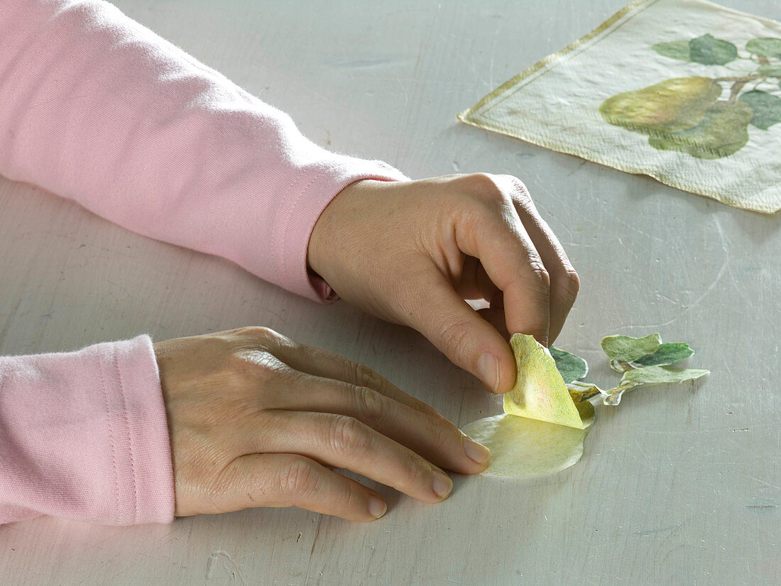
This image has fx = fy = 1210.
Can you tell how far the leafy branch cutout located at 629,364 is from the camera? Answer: 23.5 inches.
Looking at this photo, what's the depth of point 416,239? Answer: 23.4 inches.
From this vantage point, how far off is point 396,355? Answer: 24.1 inches.
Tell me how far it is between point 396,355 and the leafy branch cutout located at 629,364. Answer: 4.5 inches.
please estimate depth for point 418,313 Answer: 23.2 inches.
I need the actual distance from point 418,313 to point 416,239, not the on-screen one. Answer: 1.4 inches.
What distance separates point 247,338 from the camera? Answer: 22.2 inches.
